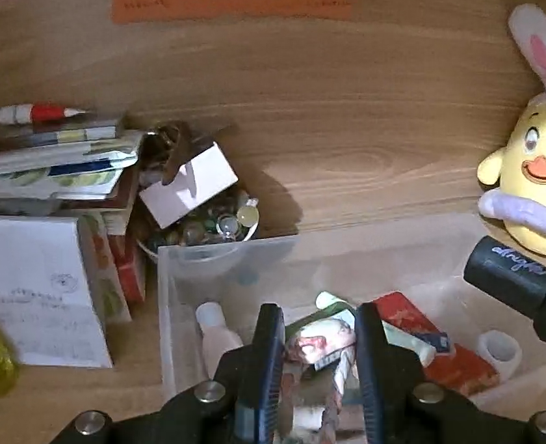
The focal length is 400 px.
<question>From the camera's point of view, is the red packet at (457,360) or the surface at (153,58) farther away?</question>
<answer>the surface at (153,58)</answer>
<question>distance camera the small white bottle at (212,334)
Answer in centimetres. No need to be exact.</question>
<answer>approximately 28 cm</answer>
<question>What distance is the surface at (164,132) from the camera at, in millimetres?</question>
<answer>approximately 324 mm</answer>
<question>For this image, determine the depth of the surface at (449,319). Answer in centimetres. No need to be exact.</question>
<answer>approximately 32 cm</answer>
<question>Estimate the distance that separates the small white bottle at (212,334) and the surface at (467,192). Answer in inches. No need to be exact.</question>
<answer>approximately 14 in</answer>
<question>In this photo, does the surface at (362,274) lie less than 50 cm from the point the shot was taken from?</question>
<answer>yes</answer>
